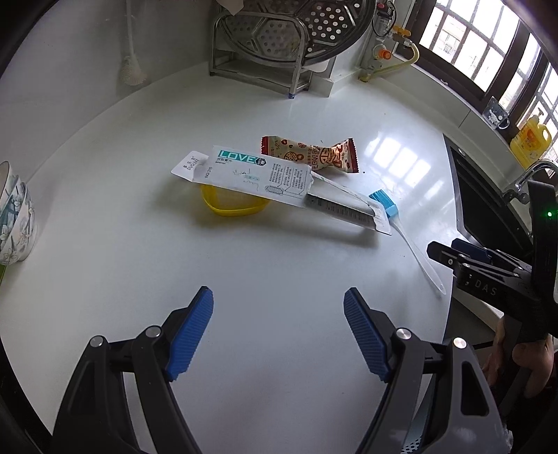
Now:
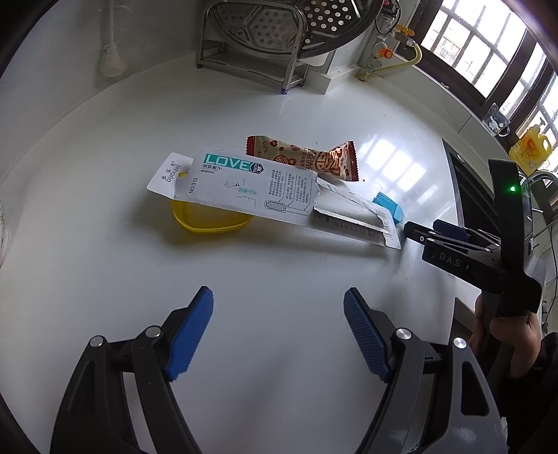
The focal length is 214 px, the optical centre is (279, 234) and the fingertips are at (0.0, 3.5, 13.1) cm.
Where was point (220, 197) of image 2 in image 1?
[229, 181]
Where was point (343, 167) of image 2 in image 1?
[344, 160]
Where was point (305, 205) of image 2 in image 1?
[300, 190]
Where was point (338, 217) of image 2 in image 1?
[329, 200]
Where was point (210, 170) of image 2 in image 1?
[222, 161]
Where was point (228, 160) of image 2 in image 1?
[237, 155]
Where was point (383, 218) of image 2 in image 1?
[374, 207]
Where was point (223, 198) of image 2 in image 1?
[231, 182]
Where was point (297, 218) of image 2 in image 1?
[293, 200]
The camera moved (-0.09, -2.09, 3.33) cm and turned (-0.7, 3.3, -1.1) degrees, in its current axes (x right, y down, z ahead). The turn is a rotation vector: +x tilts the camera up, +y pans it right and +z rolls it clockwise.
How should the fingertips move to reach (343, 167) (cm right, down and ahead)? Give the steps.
Match in image 1: (344, 160)
Lens distortion: too large to triangulate
Depth by eye ~ 22.1 cm
Right of the camera ~ 7.1 cm
Down from the camera ~ -7.4 cm
Offset = (right, down, depth) - fingertips = (7.1, -7.4, 22.1) - (0.0, 3.5, 13.1) = (7.1, -10.9, 9.0) cm
Would the fingertips close on that exact spot? no
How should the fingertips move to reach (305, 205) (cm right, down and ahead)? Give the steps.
Match in image 1: (300, 190)
Lens distortion: small
With the camera's turn undone = (300, 190) rotated by (0.7, -3.3, 1.1) degrees = (289, 188)
Parallax in y = 188 - 205 = -17 px
Pixels from centre = 188 - 234 = -46 px
Depth = (focal length * move down - pixels from centre * move ahead) / parallax = (214 * (-2.09) - (-46) * 3.33) / (-17) = (-447.26 - (-153.18)) / (-17) = -294.08 / (-17) = 17.3 cm
Right of the camera = (x - centre x) * depth / focal length = (305 - 279) * 17.3 / 214 = 2.1 cm
Down from the camera = (y - centre y) * depth / focal length = (205 - 234) * 17.3 / 214 = -2.3 cm
Offset = (right, down, depth) - fingertips = (2.1, -2.3, 17.3) - (0.0, 3.5, 13.1) = (2.1, -5.8, 4.2) cm
Would the fingertips close on that exact spot? no
